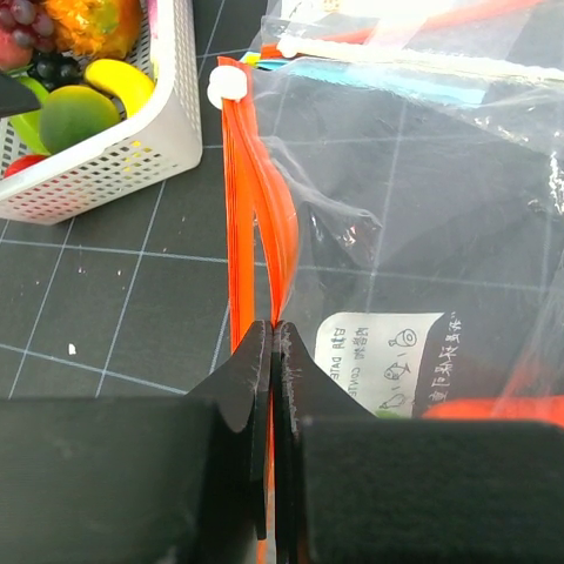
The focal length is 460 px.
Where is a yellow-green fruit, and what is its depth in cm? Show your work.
Pixel: (76, 112)
Endpoints: (40, 130), (105, 97)
Size in pixels = sqrt((105 - 40)**2 + (130 - 97)**2) = 73 px
Physical size ~ 6.5 cm
Distance = focal length * physical size / size in pixels = 460 * 6.5 / 73 = 41.0 cm
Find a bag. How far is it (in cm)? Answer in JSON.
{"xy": [456, 223], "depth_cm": 30.7}
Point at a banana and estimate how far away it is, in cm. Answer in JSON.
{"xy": [113, 76], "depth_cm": 44.5}
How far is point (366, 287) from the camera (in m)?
0.32
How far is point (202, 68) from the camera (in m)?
0.46
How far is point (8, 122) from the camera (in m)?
0.48
